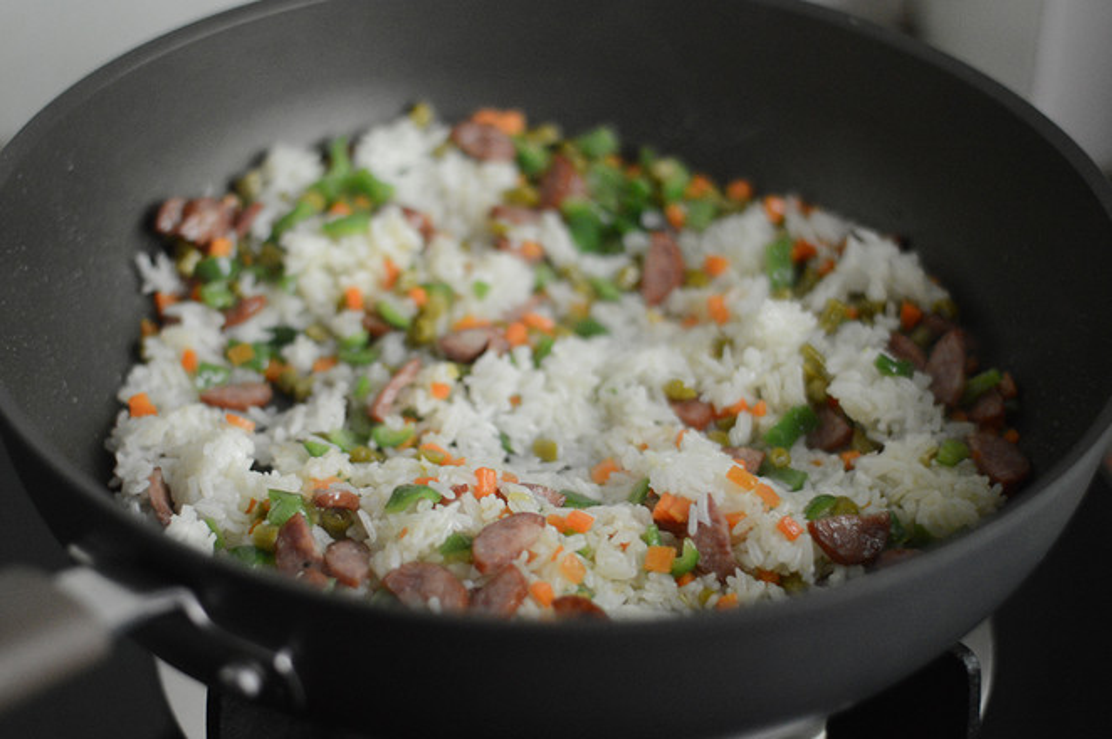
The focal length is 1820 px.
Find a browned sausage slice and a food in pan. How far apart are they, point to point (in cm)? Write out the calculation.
Browned sausage slice: pixel (427, 587), depth ≈ 41.1 cm
Food in pan: pixel (546, 382), depth ≈ 49.3 cm
Difference in the image plane ≈ 5.3 cm
Depth difference = 49.3 - 41.1 = 8.2 cm
Distance = sqrt(difference in the image plane^2 + depth difference^2) = sqrt(5.3^2 + 8.2^2) = 9.8 cm
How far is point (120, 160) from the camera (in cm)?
49.5
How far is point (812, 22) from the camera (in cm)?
52.5
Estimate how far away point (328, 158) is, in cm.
54.6
